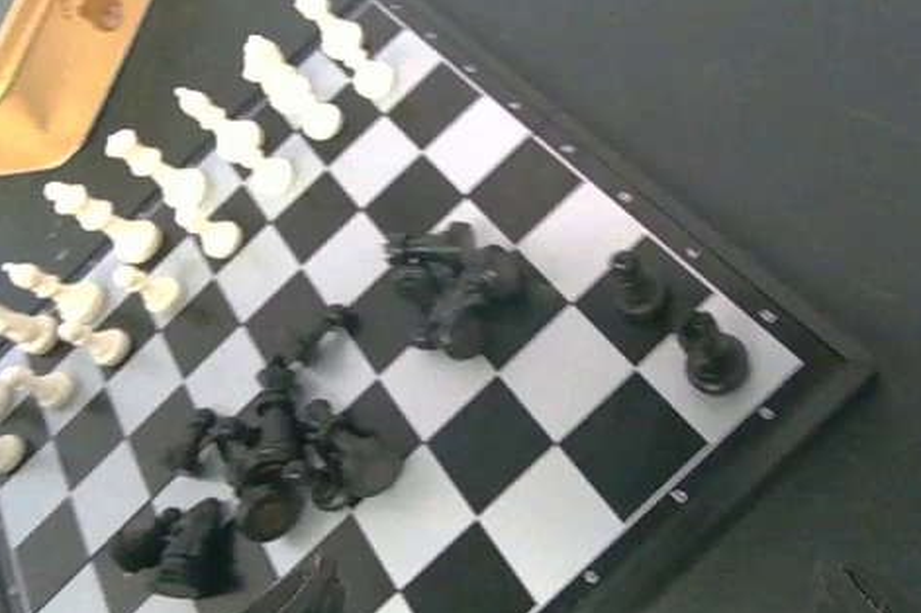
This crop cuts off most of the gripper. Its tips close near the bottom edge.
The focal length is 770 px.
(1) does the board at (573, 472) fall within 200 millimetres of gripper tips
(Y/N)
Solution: Y
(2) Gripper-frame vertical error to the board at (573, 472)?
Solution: down: 55 millimetres
